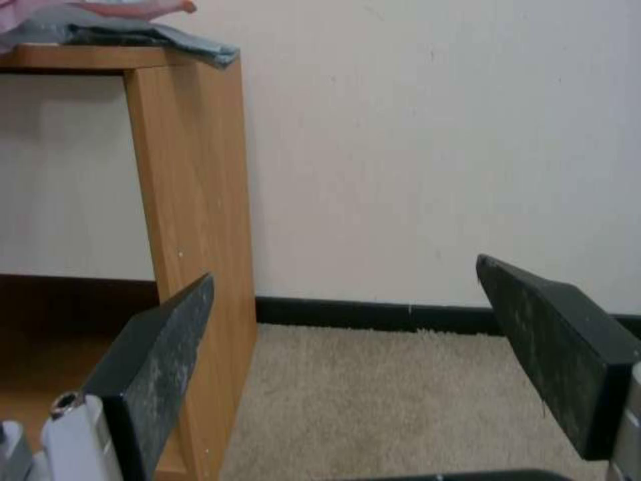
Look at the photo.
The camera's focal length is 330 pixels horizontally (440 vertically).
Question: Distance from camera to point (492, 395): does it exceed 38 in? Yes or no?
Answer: no

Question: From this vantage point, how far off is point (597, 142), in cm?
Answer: I'd say 61.3 cm.

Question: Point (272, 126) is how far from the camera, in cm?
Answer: I'd estimate 62.8 cm.

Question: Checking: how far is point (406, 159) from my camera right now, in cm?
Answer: Point (406, 159) sits about 63.9 cm away.

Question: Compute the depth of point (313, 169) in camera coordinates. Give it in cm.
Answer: Maybe 65.1 cm.

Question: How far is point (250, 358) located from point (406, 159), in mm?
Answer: The distance is about 433 mm.

